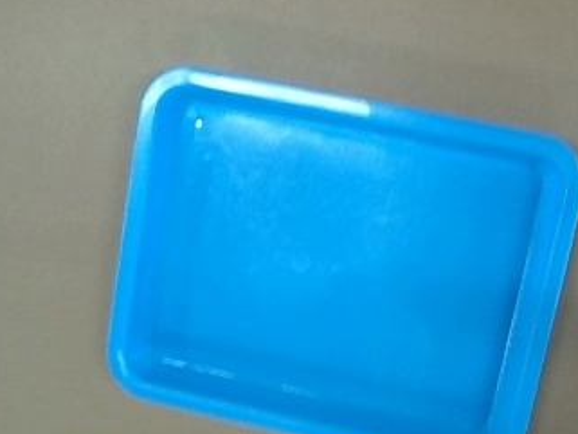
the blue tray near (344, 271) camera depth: 55 cm.
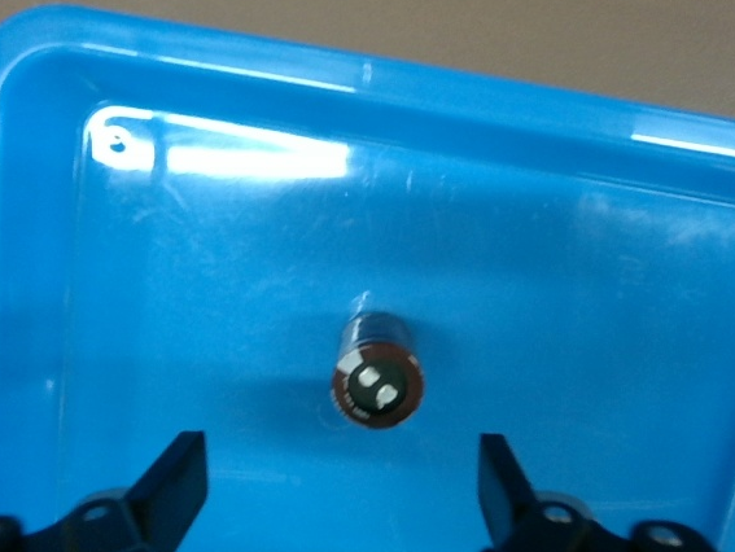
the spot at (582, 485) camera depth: 21 cm.
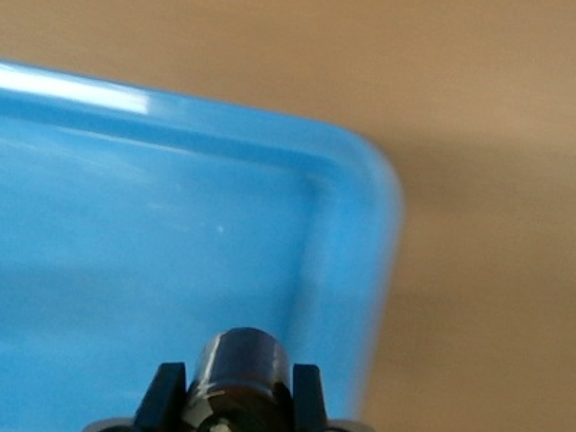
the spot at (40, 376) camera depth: 27 cm.
